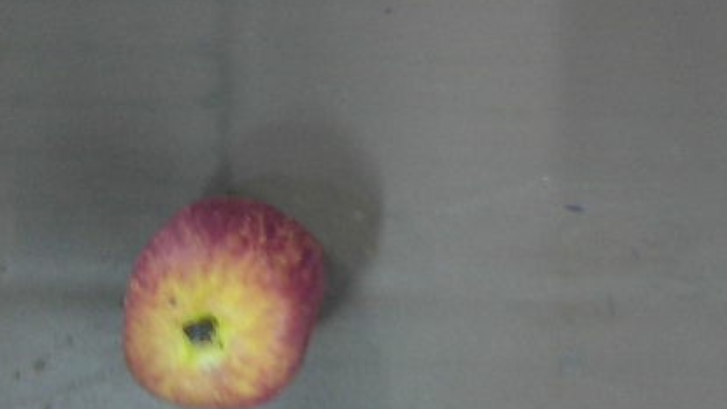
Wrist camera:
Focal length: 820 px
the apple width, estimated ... 59 mm.
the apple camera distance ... 257 mm.
